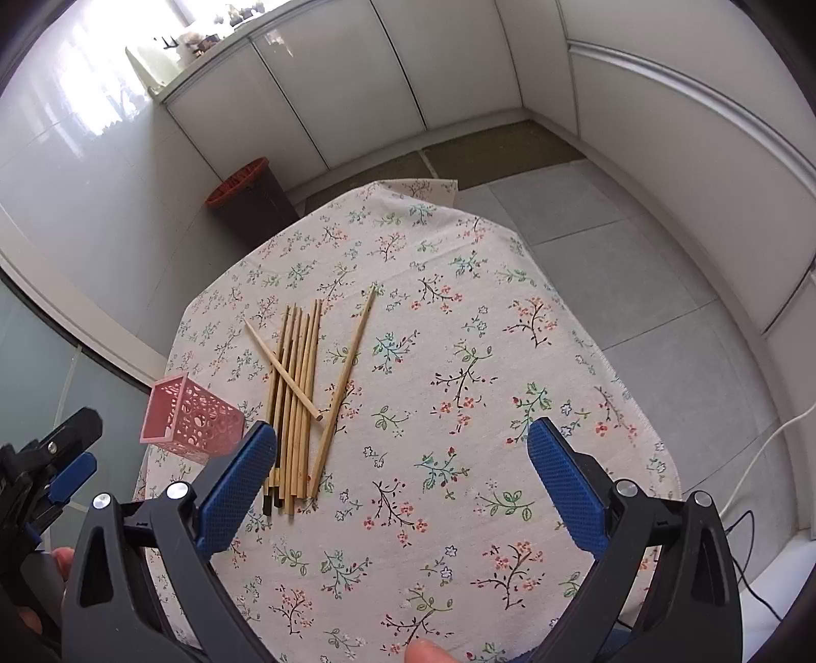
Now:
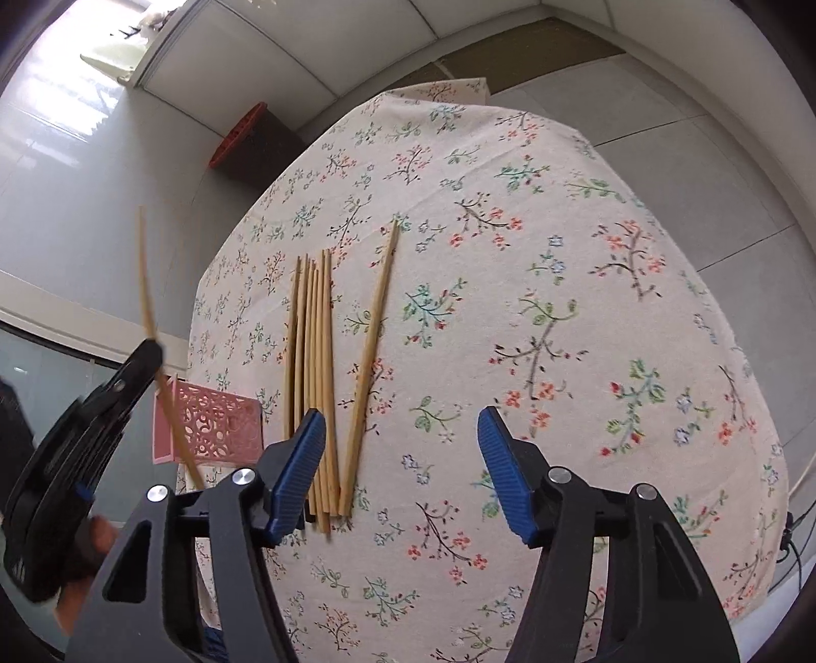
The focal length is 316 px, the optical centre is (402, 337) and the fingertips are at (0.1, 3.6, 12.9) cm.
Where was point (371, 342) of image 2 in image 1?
[347, 369]
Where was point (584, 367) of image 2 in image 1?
[495, 387]
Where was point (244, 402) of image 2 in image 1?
[230, 407]
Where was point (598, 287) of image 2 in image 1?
[508, 339]
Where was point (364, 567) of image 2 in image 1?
[324, 542]
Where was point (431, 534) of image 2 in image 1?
[383, 505]
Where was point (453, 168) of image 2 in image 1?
[420, 254]
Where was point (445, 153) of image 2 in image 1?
[416, 242]
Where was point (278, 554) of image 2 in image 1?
[240, 541]
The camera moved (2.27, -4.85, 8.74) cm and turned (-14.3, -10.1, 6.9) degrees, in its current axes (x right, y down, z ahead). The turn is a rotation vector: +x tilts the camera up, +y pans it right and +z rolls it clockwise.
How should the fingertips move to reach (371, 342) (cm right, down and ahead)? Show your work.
Same point in image 1: (347, 369)
Lens distortion: small
Without the rotation = (347, 369) rotated by (14.3, 10.1, -6.9) degrees = (403, 293)
Shift in y = 293 − 342 = -49 px
Pixels from centre = 293 − 337 = -44 px
Depth = (focal length × move down − pixels from centre × move ahead) ÷ shift = (316 × (-4.85) − (-44) × 8.74) ÷ (-49) = (-1532.6 − (-384.56)) ÷ (-49) = -1148.04 ÷ (-49) = 23.4 cm
Right of the camera = (x − centre x) × depth ÷ focal length = (371 − 402) × 23.4 ÷ 316 = -2.3 cm
Down from the camera = (y − centre y) × depth ÷ focal length = (342 − 337) × 23.4 ÷ 316 = 0.4 cm
Offset = (right, down, depth) − fingertips = (-2.3, 0.4, 23.4) − (0.1, 3.6, 12.9) = (-2.4, -3.2, 10.5) cm
If I closed now, would that point be between the fingertips? no
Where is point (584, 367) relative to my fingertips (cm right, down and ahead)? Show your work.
Same point in image 1: (495, 387)
Lens distortion: noticeable, but triangulation still works here
Without the rotation = (495, 387) rotated by (14.3, 10.1, -6.9) degrees = (560, 292)
Shift in y = 292 − 367 = -75 px
Pixels from centre = 292 − 337 = -45 px
Depth = (focal length × move down − pixels from centre × move ahead) ÷ shift = (316 × (-4.85) − (-45) × 8.74) ÷ (-75) = (-1532.6 − (-393.3)) ÷ (-75) = -1139.3 ÷ (-75) = 15.2 cm
Right of the camera ≈ 10.0 cm
Down from the camera ≈ 1.6 cm
Offset = (right, down, depth) − fingertips = (10.0, 1.6, 15.2) − (0.1, 3.6, 12.9) = (9.9, -2.0, 2.3) cm
If I closed now, would that point be between the fingertips? no
